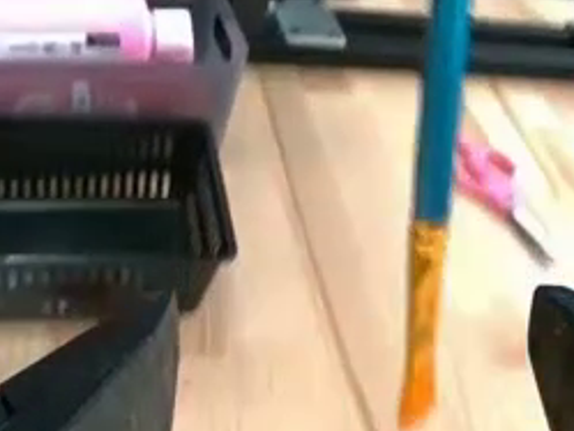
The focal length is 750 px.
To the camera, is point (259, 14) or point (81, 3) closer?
point (81, 3)

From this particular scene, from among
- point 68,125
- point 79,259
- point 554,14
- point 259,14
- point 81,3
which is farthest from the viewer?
point 554,14

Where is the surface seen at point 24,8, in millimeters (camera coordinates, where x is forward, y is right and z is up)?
(425, -149, 118)

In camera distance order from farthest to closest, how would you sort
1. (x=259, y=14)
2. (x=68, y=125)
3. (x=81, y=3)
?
(x=259, y=14) > (x=81, y=3) > (x=68, y=125)

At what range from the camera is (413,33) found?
25.13 inches

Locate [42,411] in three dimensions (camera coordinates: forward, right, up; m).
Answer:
(0.070, -0.022, -0.018)

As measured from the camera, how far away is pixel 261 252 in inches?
16.68

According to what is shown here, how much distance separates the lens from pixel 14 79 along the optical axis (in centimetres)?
41.5

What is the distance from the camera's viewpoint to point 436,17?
139mm

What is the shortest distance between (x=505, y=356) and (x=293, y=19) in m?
0.327

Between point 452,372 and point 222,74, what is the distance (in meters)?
0.209

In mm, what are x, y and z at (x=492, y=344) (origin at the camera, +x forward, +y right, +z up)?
(399, 109, -68)

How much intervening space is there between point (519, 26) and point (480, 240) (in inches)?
12.04

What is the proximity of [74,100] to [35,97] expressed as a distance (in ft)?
0.069

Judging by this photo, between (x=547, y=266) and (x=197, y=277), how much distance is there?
228 mm

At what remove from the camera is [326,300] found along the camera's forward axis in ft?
1.323

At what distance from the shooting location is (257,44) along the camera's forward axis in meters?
0.575

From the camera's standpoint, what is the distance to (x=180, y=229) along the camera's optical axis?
422 mm

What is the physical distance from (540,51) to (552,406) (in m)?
0.611

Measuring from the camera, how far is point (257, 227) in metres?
0.440

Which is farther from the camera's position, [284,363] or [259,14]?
[259,14]

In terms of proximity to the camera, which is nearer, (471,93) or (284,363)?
(284,363)

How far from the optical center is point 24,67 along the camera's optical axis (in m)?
0.415
